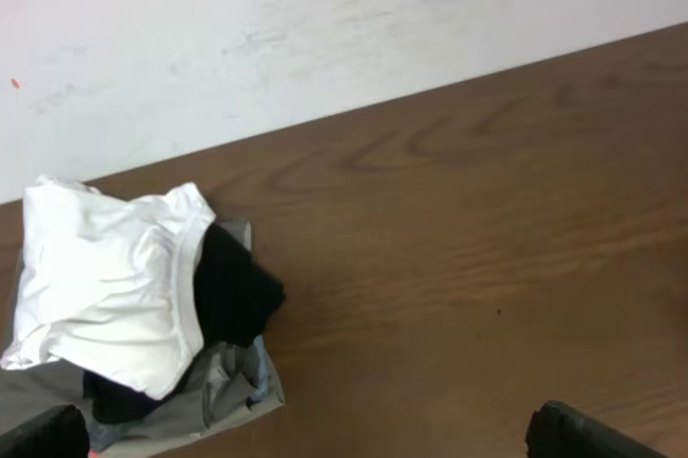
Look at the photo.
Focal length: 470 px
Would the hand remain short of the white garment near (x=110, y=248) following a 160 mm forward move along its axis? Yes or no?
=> Yes
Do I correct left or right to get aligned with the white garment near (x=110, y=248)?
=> The white garment near (x=110, y=248) lies to the gripper's left.
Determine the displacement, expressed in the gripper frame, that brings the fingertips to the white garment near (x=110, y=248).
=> The TCP reaches the white garment near (x=110, y=248) after a tool-frame translation of 188 mm left, 112 mm down and 333 mm forward.
